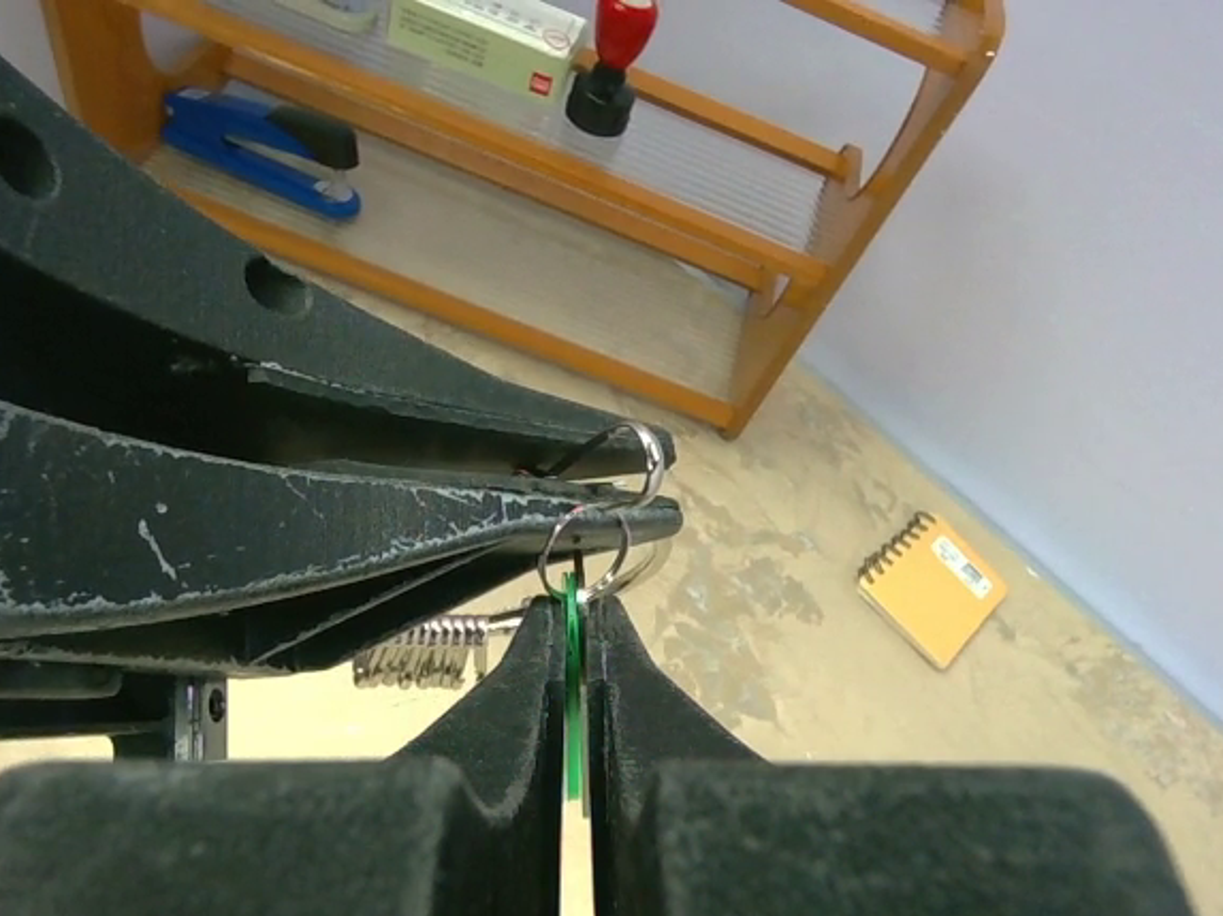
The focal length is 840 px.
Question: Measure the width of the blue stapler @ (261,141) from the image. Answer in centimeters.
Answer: about 6.3 cm

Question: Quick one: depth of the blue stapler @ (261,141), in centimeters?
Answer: about 60.7 cm

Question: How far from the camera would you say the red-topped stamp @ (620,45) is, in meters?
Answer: about 0.485 m

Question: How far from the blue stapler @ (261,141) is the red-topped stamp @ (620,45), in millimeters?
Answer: about 284 mm

